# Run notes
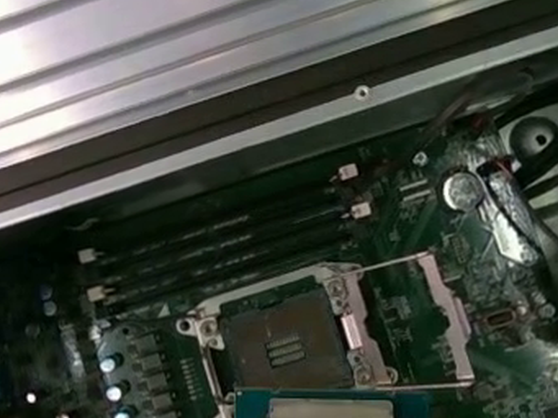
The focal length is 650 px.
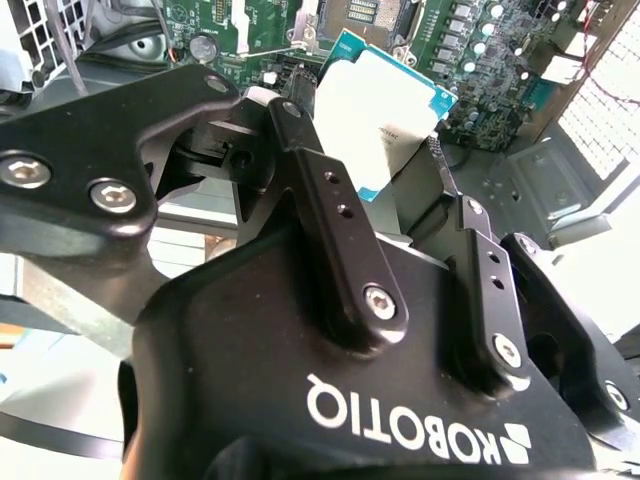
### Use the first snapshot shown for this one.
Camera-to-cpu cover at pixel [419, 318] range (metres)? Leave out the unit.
0.344

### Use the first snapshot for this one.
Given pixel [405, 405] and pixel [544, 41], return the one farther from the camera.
pixel [544, 41]

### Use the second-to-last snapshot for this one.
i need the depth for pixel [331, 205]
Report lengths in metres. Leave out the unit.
0.345

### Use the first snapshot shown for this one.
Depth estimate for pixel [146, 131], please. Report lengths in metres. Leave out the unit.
0.203

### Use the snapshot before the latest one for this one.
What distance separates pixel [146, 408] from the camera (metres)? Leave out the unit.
0.345

